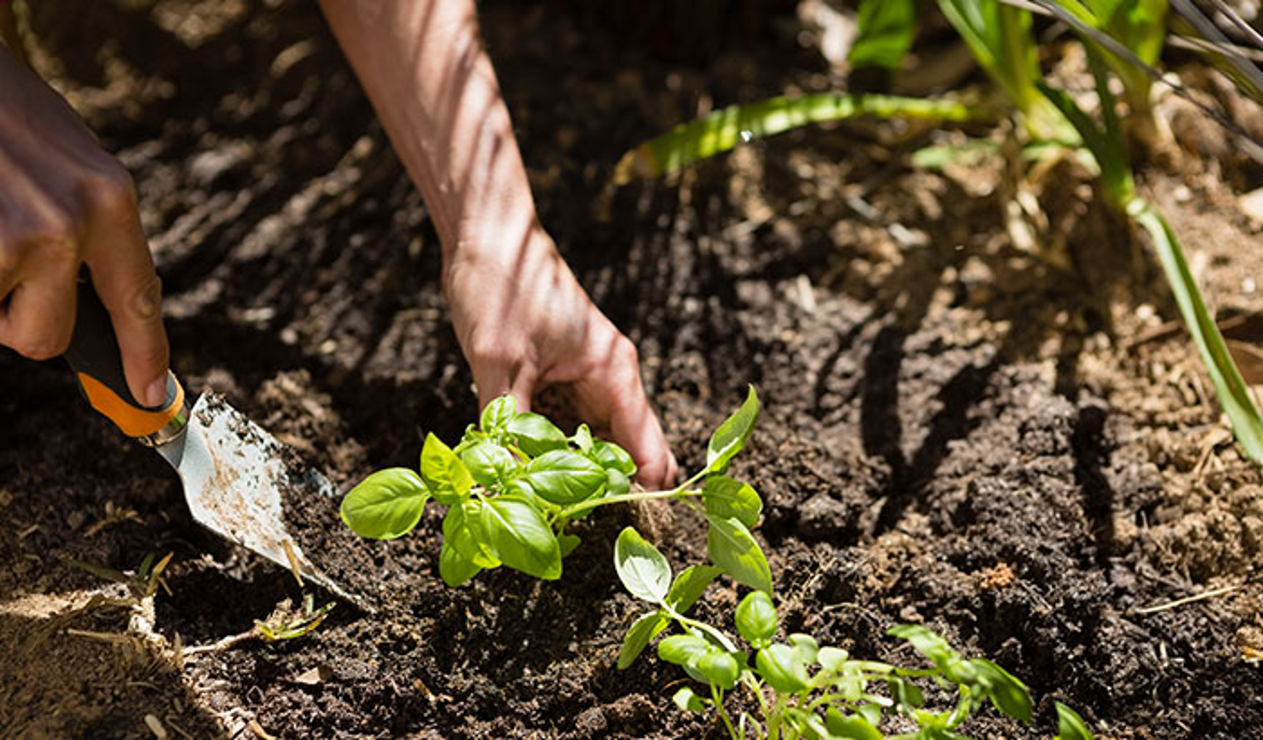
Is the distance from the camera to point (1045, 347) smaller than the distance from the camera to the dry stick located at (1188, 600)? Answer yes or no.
No.
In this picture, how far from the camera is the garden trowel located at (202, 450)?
72.7 cm.
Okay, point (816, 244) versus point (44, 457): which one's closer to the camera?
Point (44, 457).
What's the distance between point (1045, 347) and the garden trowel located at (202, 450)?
44.8 cm.
